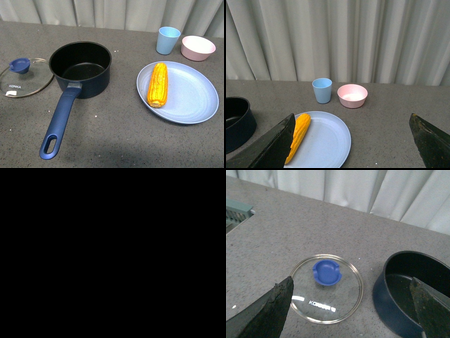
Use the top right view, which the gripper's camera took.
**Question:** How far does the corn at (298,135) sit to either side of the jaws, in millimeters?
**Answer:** 117 mm left

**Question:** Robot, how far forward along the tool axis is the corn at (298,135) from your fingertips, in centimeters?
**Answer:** approximately 18.6 cm

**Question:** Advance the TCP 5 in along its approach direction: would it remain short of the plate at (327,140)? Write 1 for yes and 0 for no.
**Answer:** 1

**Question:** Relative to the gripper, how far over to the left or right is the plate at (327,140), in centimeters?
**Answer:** 4.0 cm left

